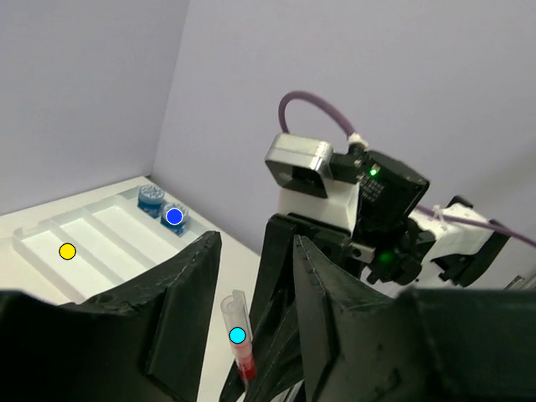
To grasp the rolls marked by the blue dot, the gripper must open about 0.069 m.
